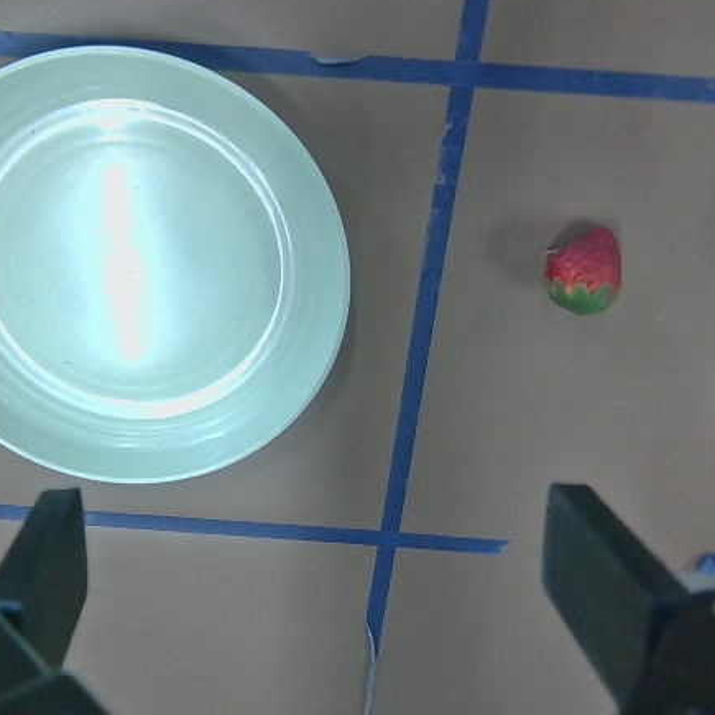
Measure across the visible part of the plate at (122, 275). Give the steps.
Actual size ≈ 19.5 cm
Edges: (119, 48), (119, 480)
Size in pixels = 480 - 48 = 432 px
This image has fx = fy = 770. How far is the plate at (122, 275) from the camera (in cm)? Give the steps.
Depth = focal length × actual size / size in pixels = 770 × 19.5 / 432 = 34.8 cm
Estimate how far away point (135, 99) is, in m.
0.311
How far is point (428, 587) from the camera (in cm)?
41.9
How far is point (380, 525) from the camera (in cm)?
40.4
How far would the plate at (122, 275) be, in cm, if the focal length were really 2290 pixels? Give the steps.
Depth = focal length × actual size / size in pixels = 2290 × 19.5 / 432 = 103.4 cm
